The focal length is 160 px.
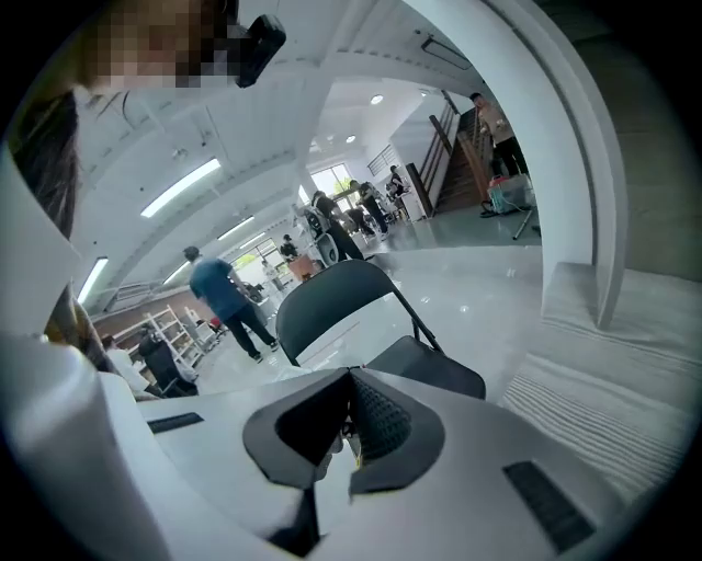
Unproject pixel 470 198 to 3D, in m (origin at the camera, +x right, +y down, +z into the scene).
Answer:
(2.278, -1.629, 2.551)

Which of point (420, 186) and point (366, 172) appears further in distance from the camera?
point (366, 172)

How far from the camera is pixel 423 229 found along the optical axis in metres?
2.667

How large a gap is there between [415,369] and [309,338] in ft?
1.181

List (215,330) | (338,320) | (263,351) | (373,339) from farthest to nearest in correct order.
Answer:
(215,330), (263,351), (373,339), (338,320)

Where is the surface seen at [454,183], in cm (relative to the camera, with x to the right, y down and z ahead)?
(236.9, -229.7, 306.6)

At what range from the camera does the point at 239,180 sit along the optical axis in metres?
2.386

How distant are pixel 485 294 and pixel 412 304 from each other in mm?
664

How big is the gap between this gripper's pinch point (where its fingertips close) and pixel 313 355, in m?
1.656

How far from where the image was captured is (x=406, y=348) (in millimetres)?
583

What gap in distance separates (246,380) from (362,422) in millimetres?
2483

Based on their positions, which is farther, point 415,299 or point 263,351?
point 263,351

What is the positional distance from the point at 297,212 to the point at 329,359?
3.184 m

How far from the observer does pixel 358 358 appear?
1264 millimetres

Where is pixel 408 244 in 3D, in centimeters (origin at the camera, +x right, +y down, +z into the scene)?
(84.9, -57.3, 232.5)

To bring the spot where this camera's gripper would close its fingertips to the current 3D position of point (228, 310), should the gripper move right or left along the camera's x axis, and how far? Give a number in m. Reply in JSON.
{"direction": "left", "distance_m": 1.415}

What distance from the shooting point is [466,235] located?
156.2cm

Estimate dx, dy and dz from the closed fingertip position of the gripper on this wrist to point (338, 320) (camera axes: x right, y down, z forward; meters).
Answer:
(-0.036, 0.073, 0.444)

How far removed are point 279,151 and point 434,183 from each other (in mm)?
3457

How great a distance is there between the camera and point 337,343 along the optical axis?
1.580 metres

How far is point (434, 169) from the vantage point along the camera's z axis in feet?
10.744

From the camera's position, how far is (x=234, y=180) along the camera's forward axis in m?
2.343

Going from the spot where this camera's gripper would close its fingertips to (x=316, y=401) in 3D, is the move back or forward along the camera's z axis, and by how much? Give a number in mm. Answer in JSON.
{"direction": "back", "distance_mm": 33}

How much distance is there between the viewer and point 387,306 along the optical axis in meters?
1.735

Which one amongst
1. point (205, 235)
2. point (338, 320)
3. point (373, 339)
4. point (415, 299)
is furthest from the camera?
point (205, 235)

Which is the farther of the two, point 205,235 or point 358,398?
point 205,235

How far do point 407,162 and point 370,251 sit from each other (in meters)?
2.294
